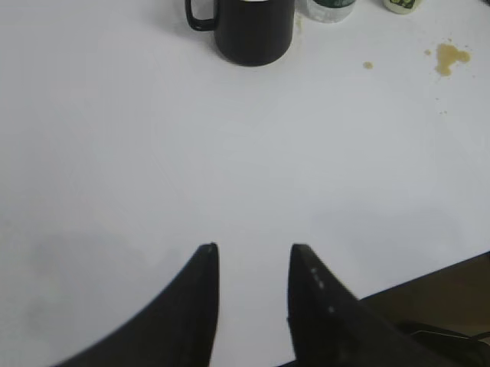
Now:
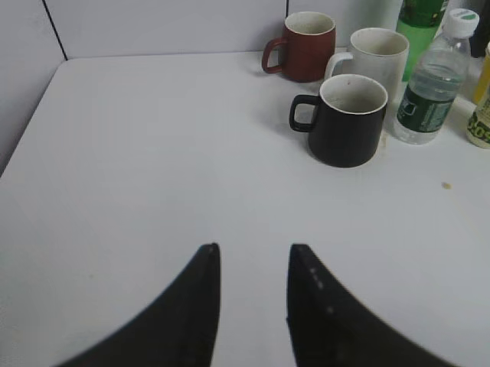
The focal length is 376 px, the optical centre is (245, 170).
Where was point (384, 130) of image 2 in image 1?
[298, 11]
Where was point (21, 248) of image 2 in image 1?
out of view
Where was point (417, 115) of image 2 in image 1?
out of view
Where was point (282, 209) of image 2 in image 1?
[201, 130]
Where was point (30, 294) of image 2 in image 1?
out of view
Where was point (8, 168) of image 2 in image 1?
out of view
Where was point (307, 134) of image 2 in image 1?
[212, 33]
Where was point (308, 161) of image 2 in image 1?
[220, 66]
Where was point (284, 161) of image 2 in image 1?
[193, 71]
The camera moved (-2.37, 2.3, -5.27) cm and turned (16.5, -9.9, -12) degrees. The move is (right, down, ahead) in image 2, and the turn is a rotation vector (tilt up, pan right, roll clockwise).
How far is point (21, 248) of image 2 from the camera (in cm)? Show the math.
Same point in image 1: out of view, so can't triangulate
Depth by eye ≈ 40.8 cm
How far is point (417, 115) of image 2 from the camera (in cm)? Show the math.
Same point in image 1: out of view, so can't triangulate
Depth by eye ≈ 48.1 cm
